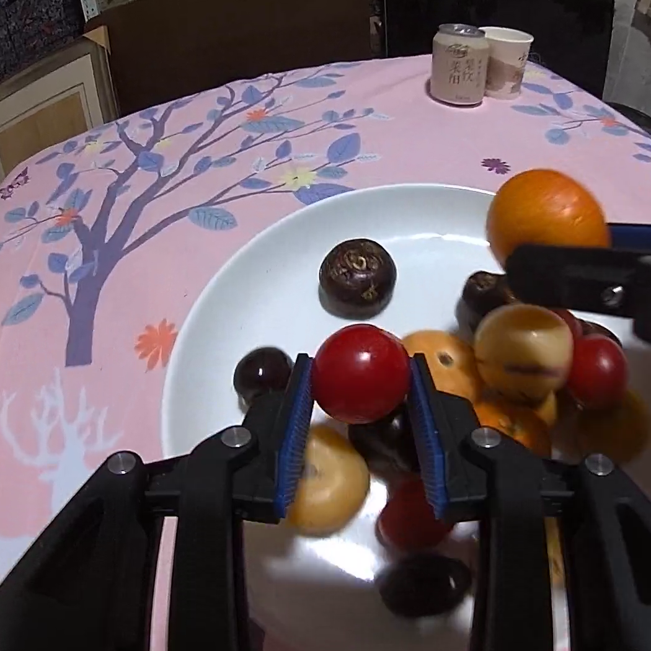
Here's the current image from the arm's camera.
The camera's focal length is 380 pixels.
**If the robot finishes with the paper cup and moves on to the red tomato seen at <359, 379>, is its sideways motion in the image to the left or right?**
Left.

**If a photographer sorted just the red tomato seen at <359, 379> and the paper cup into near and far layers, would the paper cup go in the foreground or the background?**
The background.

**Reading the image from its top edge downward, does the paper cup come after the red tomato seen at <359, 379>?**
No.

